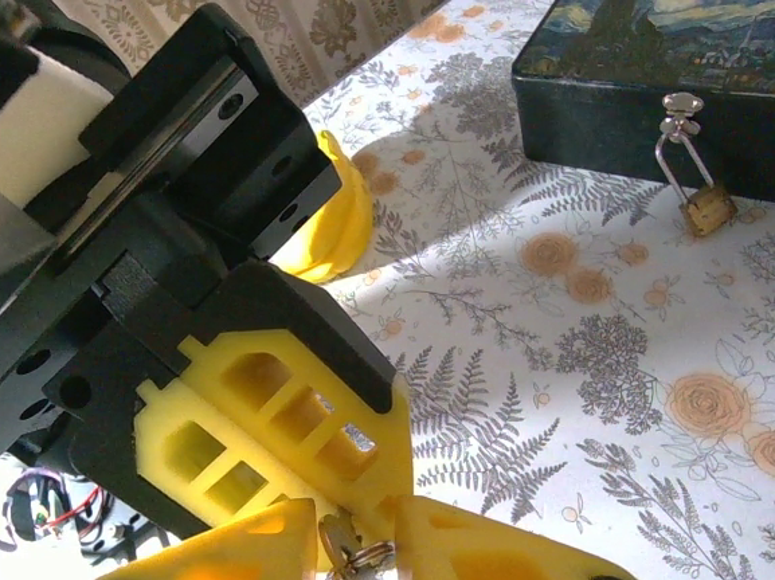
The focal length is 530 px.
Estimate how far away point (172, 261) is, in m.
0.090
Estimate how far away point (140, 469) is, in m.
0.099
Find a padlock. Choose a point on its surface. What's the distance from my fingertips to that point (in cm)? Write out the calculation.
Where the fingertips would meet: pixel (355, 521), depth ≈ 9.3 cm
Padlock: pixel (711, 207), depth ≈ 34.7 cm
Ahead = object depth − fingertip depth = 34.7 − 9.3 = 25.4 cm
Right of the fingertips ≈ 24.1 cm
Down from the fingertips ≈ -11.2 cm
Total distance = √(ahead² + right² + down²) = √(25.4² + 24.1² + (-11.2)²) = 36.8 cm
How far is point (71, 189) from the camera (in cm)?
9.4
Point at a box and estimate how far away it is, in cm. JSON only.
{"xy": [597, 67], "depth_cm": 35.7}
